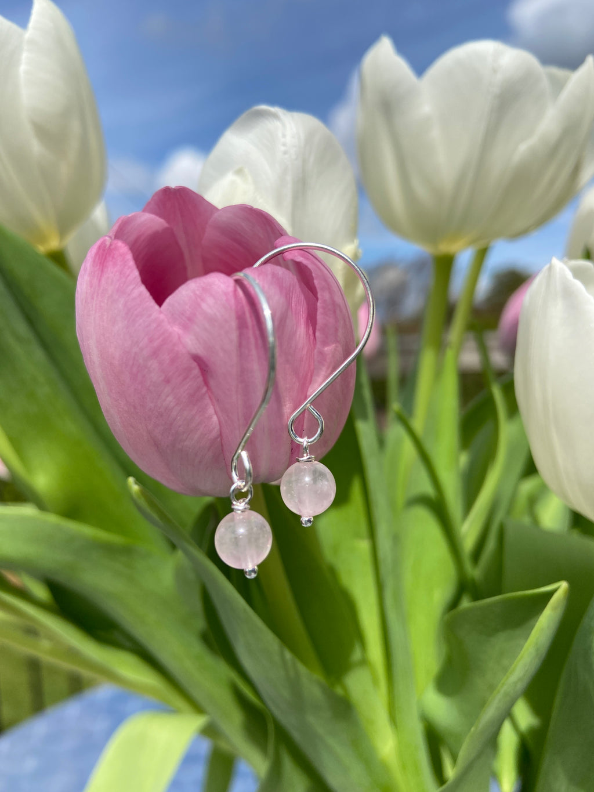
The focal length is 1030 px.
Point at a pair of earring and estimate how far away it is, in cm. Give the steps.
Location: (305, 473)
Edges: (250, 577), (326, 245)
Size in pixels = √((326 − 250)² + (577 − 245)²) = 341 px
Real size ≈ 4.7 cm
Distance = focal length × real size ÷ size in pixels = 1030 × 4.7 ÷ 341 = 14.2 cm
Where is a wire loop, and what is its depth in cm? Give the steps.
Location: (350, 356)
Edges: (318, 438), (329, 245)
Size in pixels = √((329 − 318)² + (438 − 245)²) = 193 px
Real size ≈ 2.7 cm
Distance = focal length × real size ÷ size in pixels = 1030 × 2.7 ÷ 193 = 14.4 cm
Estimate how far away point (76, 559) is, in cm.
17.5
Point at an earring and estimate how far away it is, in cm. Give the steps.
Location: (243, 522)
Edges: (245, 574), (260, 286)
Size in pixels = √((260 − 245)² + (574 − 286)²) = 288 px
Real size ≈ 4.0 cm
Distance = focal length × real size ÷ size in pixels = 1030 × 4.0 ÷ 288 = 14.3 cm
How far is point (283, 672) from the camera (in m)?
0.165
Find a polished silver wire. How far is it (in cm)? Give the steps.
Location: (261, 407)
Edges: (241, 507), (260, 285)
Size in pixels = √((260 − 241)² + (507 − 285)²) = 223 px
Real size ≈ 2.9 cm
Distance = focal length × real size ÷ size in pixels = 1030 × 2.9 ÷ 223 = 13.4 cm
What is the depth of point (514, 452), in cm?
22.4
